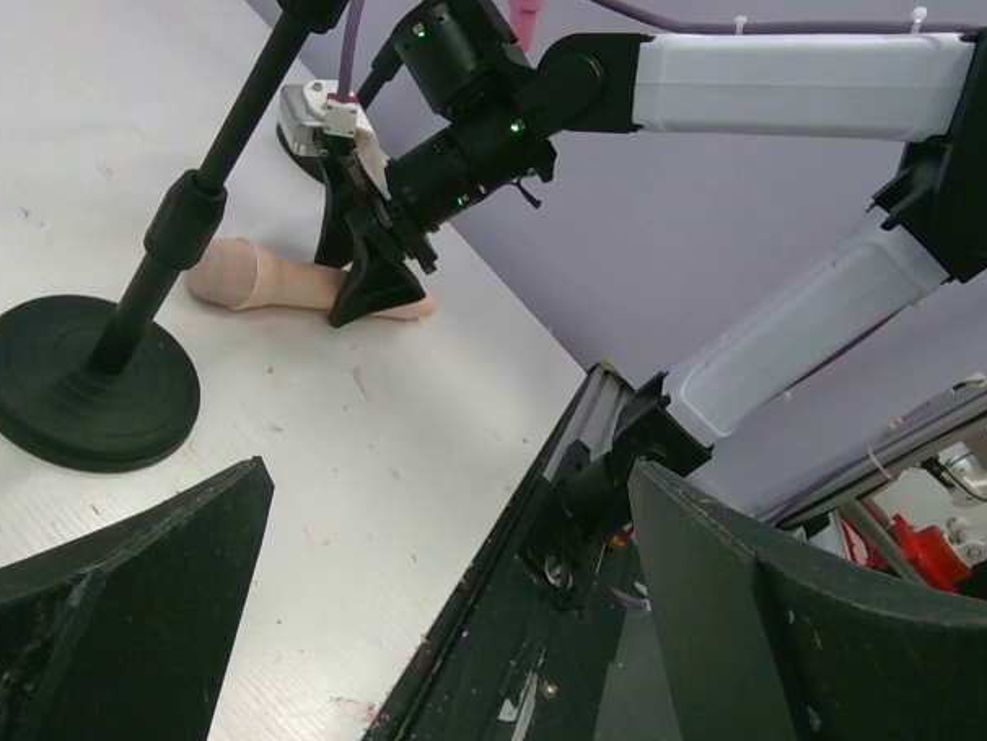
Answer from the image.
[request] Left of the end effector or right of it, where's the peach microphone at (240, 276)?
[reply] left
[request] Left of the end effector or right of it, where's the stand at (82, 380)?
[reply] left
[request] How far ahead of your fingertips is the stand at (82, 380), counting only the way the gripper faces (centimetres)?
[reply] approx. 13.6 centimetres
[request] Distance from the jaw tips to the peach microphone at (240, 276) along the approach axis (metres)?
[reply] approx. 0.259 metres
